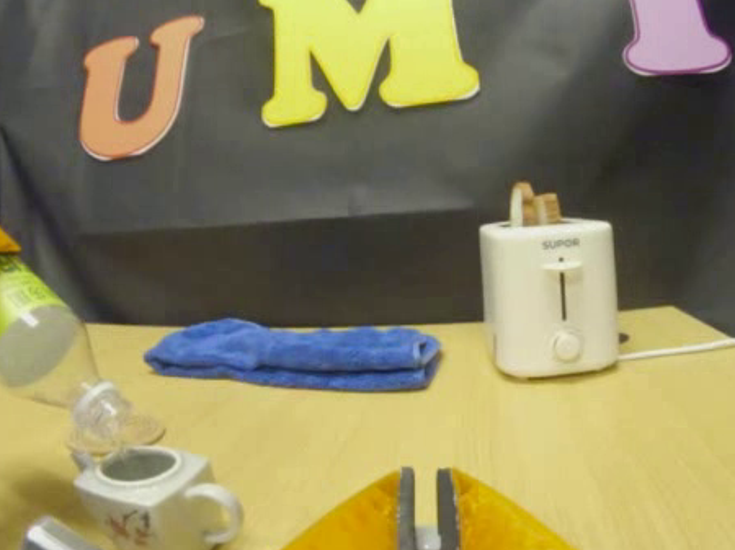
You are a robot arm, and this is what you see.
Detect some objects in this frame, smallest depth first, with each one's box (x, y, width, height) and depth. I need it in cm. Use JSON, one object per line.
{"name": "white toaster", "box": [480, 219, 139, 160], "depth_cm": 47.8}
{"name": "blue towel", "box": [145, 318, 294, 74], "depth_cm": 50.7}
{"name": "orange letter U", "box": [78, 16, 126, 144], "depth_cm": 88.0}

